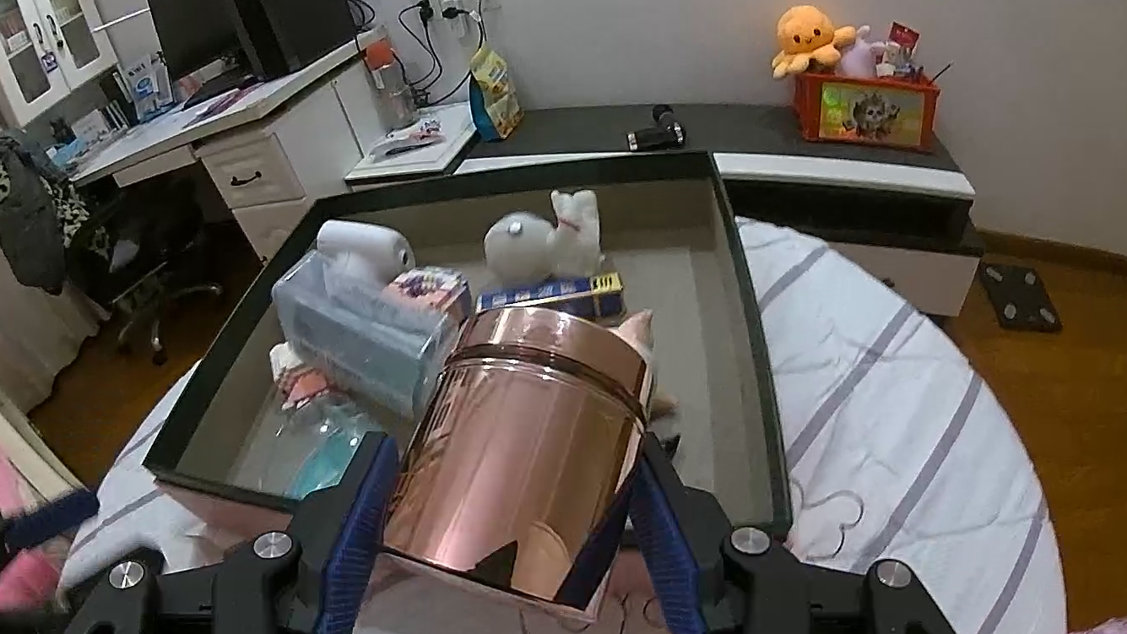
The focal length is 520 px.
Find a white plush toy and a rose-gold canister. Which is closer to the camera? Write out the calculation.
White plush toy: pixel (528, 251), depth ~ 28.4 cm
Rose-gold canister: pixel (523, 446), depth ~ 9.0 cm
Comparison: 9.0 < 28.4
Closer: rose-gold canister
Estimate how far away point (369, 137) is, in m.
1.332
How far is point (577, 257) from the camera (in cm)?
28.2
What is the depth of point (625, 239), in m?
0.325
